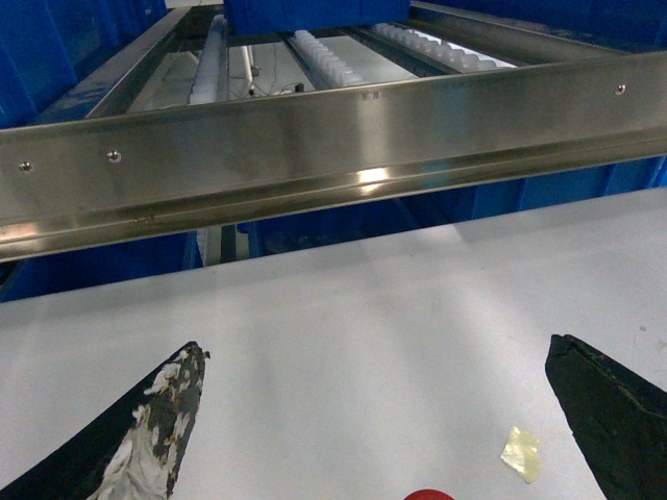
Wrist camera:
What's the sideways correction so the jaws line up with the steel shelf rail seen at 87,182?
Roughly 19.4cm left for the steel shelf rail seen at 87,182.
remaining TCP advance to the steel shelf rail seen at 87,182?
21.3cm more.
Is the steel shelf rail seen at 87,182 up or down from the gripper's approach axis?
In gripper coordinates, pointing straight at the steel shelf rail seen at 87,182 requires the gripper to move down.
